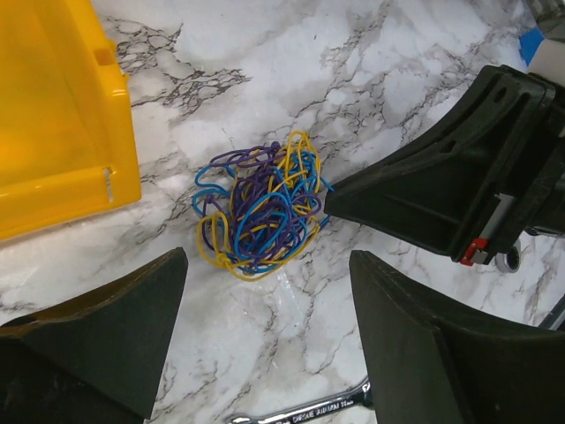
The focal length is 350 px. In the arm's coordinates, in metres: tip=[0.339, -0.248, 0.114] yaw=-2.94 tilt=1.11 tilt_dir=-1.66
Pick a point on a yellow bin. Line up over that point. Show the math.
Yellow bin: pixel (69, 159)
Spot straight below the gripper: (205, 263)
Error right in the picture ≈ -0.082 m
Error up in the picture ≈ 0.058 m
Picture right, in the arm's axes = (cos(yaw), sin(yaw)) = (cos(-2.94), sin(-2.94)) = (-0.980, -0.200)
Picture up, in the arm's axes = (-sin(yaw), cos(yaw)) = (0.200, -0.980)
Move = error right × picture right + error up × picture up = -0.082 × (-0.980, -0.200) + 0.058 × (0.200, -0.980) = (0.092, -0.040) m
Target = tip + move = (0.339, -0.248) + (0.092, -0.040) = (0.431, -0.288) m
Length of the move = √(0.092² + (-0.040)²) = 0.100 m
Lined up to begin with (within 0.02 m)? 0.100 ≥ 0.02, so no
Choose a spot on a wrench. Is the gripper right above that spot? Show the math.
Wrench: pixel (357, 395)
Spot straight below the gripper: (205, 263)
Error right in the picture ≈ 0.133 m
Error up in the picture ≈ -0.107 m
Picture right, in the arm's axes = (cos(yaw), sin(yaw)) = (cos(-2.94), sin(-2.94)) = (-0.980, -0.200)
Picture up, in the arm's axes = (-sin(yaw), cos(yaw)) = (0.200, -0.980)
Move = error right × picture right + error up × picture up = 0.133 × (-0.980, -0.200) + (-0.107) × (0.200, -0.980) = (-0.152, 0.078) m
Target = tip + move = (0.339, -0.248) + (-0.152, 0.078) = (0.187, -0.170) m
Length of the move = √((-0.152)² + 0.078²) = 0.171 m
Lined up (within 0.02 m)? 0.171 ≥ 0.02, so no
